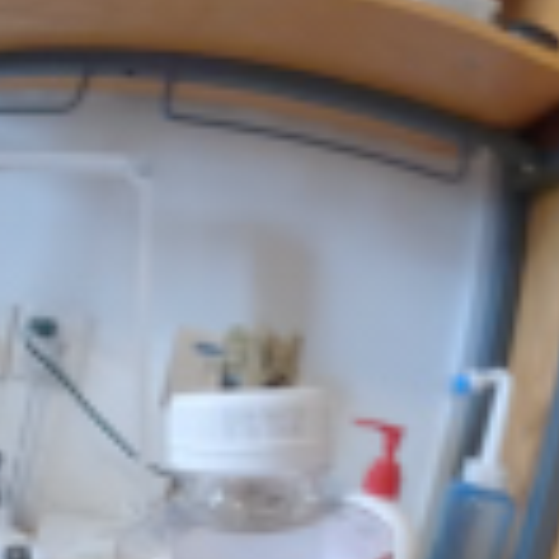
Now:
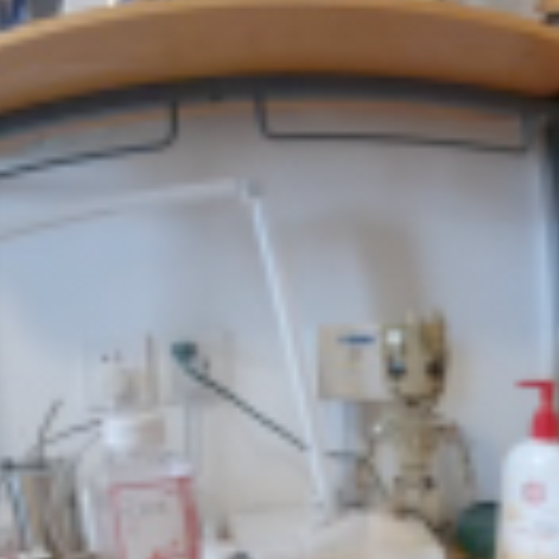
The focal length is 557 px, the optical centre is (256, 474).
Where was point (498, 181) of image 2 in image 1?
[433, 220]
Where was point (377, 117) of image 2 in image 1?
[315, 129]
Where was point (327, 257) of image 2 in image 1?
[216, 261]
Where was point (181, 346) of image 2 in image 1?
[41, 321]
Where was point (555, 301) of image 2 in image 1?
[466, 363]
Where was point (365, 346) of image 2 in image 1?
[216, 358]
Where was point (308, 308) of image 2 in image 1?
[182, 310]
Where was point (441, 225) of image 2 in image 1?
[353, 253]
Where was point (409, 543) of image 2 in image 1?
out of view
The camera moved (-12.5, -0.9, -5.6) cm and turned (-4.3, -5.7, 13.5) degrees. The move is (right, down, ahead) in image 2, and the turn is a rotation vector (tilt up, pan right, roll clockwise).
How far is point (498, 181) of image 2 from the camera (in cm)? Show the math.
Match in image 1: (433, 220)
Lens distortion: too large to triangulate
Depth ≈ 57.2 cm
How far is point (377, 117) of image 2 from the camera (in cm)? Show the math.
Match in image 1: (315, 129)
Lens distortion: too large to triangulate
Depth ≈ 55.2 cm
